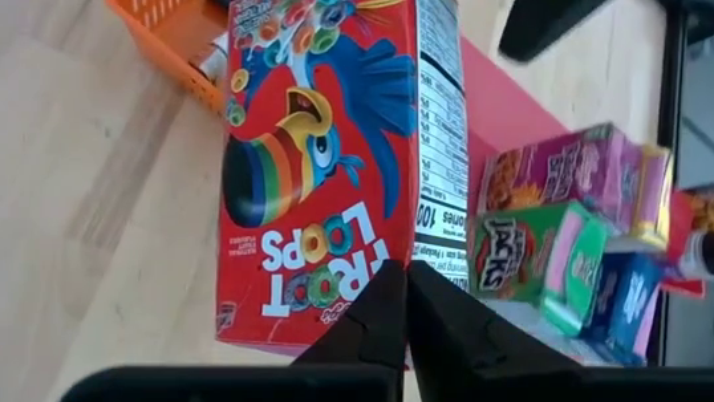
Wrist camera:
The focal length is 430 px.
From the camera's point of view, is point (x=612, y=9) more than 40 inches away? no
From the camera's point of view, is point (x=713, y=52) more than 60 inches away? yes
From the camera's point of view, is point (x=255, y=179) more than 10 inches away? no
